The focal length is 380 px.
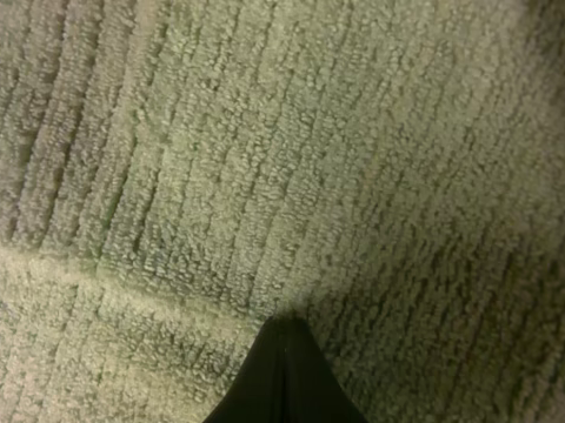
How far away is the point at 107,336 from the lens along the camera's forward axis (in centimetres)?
9.7

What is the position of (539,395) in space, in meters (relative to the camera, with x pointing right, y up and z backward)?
(0.056, -0.040, -0.083)

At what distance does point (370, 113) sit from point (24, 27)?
0.268ft

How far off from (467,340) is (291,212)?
0.048m

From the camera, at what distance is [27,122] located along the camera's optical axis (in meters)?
0.090

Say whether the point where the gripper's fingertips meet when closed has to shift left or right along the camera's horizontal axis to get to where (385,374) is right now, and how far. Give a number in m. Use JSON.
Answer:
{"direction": "right", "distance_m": 0.025}

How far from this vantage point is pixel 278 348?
0.077 meters

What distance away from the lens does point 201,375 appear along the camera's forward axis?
0.096 m

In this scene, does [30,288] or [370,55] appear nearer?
[370,55]

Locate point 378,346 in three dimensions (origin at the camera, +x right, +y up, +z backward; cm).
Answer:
(2.2, -3.1, -8.8)

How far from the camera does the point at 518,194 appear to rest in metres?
0.078

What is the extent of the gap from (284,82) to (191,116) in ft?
0.072

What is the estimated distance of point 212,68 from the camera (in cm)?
8.2

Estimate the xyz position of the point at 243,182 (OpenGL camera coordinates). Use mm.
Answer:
(-9, 6, -85)

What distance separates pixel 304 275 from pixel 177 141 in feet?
0.138

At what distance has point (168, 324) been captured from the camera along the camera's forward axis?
0.310ft

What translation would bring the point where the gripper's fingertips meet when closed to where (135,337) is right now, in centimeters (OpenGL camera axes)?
(-3.6, 0.2, -0.1)

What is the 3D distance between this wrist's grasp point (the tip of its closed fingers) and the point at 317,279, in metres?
0.022

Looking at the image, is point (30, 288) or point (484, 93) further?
point (30, 288)

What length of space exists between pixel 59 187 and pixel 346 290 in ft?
0.240

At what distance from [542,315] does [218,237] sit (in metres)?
0.072

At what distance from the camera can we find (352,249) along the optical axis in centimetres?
8.5

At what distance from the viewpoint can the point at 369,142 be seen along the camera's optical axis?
0.080 metres
